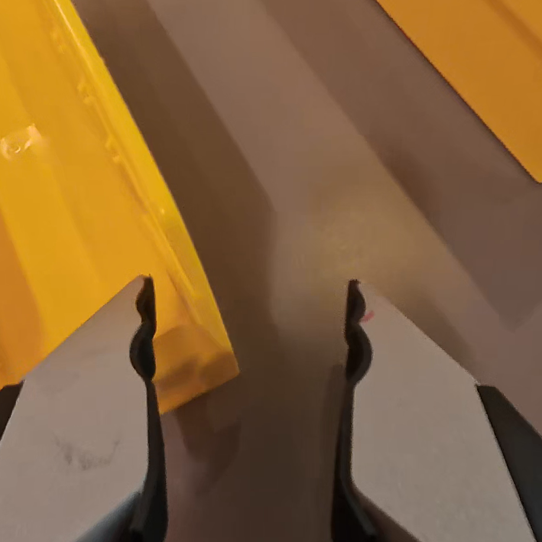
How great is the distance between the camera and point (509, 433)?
0.080m

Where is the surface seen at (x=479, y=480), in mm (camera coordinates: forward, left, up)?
(71, -32, -33)

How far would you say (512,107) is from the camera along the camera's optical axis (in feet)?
0.643

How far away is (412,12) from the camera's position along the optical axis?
22.8 cm

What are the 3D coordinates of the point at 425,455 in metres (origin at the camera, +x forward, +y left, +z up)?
(0.075, -0.025, -0.030)

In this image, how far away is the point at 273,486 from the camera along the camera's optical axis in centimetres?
16.2

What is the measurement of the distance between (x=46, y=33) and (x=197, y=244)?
0.155 m

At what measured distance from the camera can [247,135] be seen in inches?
8.98

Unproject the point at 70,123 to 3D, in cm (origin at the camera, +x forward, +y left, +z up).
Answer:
(23.8, 9.8, 7.0)

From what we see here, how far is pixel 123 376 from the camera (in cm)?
9.1

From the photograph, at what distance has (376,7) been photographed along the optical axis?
9.99 inches

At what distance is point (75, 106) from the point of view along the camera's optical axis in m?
0.242

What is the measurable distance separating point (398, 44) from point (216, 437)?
199 mm

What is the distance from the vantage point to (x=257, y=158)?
22.2 cm
